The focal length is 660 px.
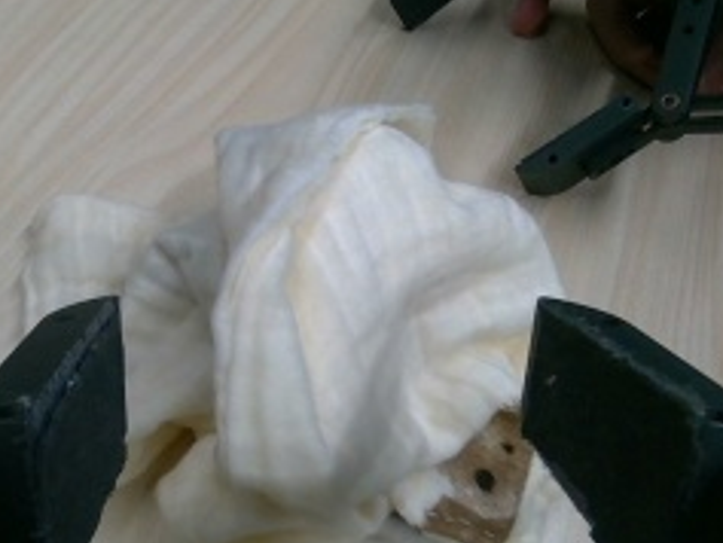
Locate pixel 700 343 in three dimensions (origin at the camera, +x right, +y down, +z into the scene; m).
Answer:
(0.109, 0.024, 0.232)

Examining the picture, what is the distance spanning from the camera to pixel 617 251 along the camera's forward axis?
0.806 feet

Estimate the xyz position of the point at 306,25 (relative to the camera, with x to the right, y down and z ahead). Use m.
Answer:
(-0.023, -0.099, 0.272)

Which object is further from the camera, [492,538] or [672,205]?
[672,205]

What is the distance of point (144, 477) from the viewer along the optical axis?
15.4 centimetres

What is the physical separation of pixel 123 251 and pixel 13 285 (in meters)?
0.03

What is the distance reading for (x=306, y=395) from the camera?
0.11 m

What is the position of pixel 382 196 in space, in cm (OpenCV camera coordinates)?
(0.4, -1.5, 13.3)

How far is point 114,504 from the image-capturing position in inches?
5.85

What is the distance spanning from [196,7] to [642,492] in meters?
0.24

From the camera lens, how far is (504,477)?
0.14 metres

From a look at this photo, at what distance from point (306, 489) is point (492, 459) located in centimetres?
4.9

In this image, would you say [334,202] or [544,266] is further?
[544,266]

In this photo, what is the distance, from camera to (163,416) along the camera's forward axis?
5.73 inches

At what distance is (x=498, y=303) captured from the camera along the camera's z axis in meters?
0.15

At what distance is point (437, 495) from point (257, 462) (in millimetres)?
47

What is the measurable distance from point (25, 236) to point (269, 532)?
11.4 centimetres

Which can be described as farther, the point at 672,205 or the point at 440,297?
the point at 672,205

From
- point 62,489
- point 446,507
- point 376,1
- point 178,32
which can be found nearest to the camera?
point 62,489

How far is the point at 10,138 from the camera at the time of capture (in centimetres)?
19.9

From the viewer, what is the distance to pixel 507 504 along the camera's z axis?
0.470 ft

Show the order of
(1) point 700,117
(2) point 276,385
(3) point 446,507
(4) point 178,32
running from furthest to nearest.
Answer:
(4) point 178,32 → (1) point 700,117 → (3) point 446,507 → (2) point 276,385
